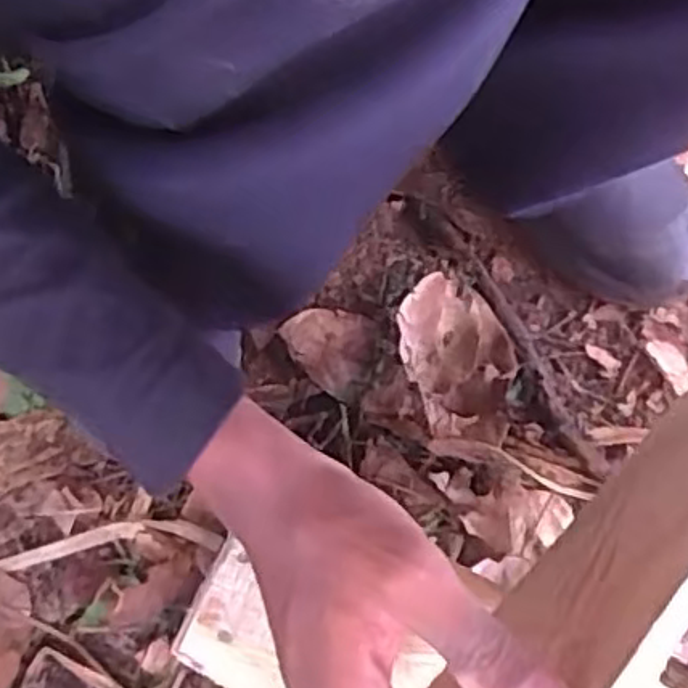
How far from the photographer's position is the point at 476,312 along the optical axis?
1.844 feet

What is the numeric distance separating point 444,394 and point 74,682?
0.252m

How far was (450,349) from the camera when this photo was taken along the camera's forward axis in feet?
1.801

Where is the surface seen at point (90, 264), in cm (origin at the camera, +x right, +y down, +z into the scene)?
(-9.6, -3.1, 33.0)

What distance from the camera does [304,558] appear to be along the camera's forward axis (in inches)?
11.92

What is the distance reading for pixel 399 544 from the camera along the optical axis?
0.290m

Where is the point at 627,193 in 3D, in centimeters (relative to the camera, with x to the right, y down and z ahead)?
(16.9, -9.3, 56.2)

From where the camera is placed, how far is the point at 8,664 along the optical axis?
0.435 meters

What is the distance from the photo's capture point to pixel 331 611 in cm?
29.6

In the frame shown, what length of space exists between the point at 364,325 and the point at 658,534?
0.232m

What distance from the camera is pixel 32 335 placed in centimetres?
31.9

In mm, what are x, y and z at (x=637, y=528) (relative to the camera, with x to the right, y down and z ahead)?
(116, 72, 385)

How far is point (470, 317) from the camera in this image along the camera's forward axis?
56.0 centimetres

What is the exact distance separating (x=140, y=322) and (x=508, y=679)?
17.0 cm

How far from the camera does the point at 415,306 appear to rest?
555 mm
